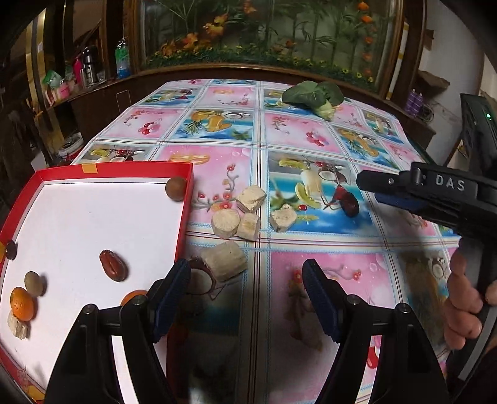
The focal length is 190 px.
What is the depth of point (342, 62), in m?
0.908
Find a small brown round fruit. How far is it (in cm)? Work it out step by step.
Position in the image: (176, 184)
Edges: (173, 200), (178, 176)
Span in pixels = sqrt((178 - 173)**2 + (200 - 176)**2) = 25 px
True span ~ 2.2 cm
Distance = focal length * true span / span in pixels = 190 * 2.2 / 25 = 16.7 cm
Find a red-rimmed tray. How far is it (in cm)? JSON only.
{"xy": [128, 209], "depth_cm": 16.4}
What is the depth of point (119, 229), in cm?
14.8
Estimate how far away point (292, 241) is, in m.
0.166
